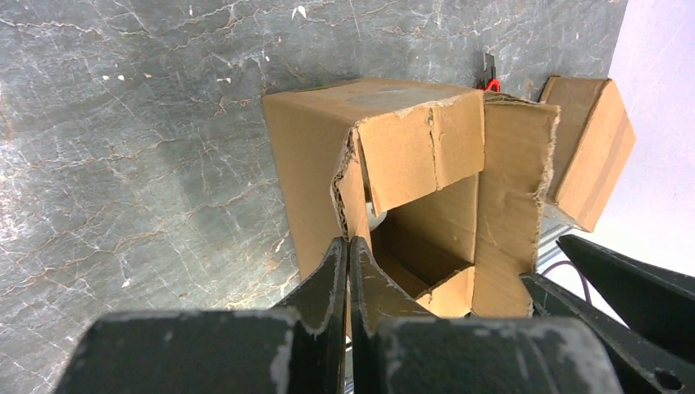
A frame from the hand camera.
Q: Calculate the distance from the spot at (x=529, y=68) to the spot at (x=623, y=44).
(A) 48 centimetres
(B) 129 centimetres
(C) 29 centimetres
(D) 79 centimetres
A: C
Q: Calculate the distance from the spot at (x=521, y=196) to the spot at (x=529, y=111).
(A) 5 centimetres
(B) 7 centimetres
A: A
Q: Calculate the distance from the spot at (x=58, y=263) to the spot at (x=86, y=112).
(A) 17 centimetres
(B) 9 centimetres
(C) 32 centimetres
A: B
